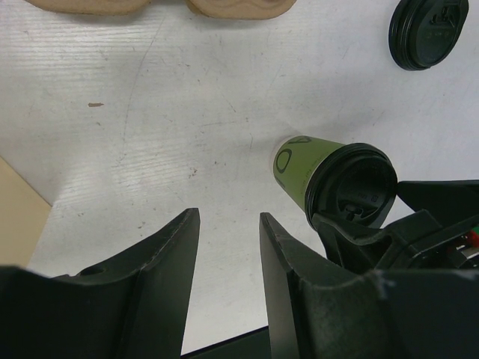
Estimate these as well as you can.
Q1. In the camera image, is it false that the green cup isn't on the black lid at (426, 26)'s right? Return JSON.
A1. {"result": "no"}

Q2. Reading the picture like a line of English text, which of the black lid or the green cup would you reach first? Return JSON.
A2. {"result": "the green cup"}

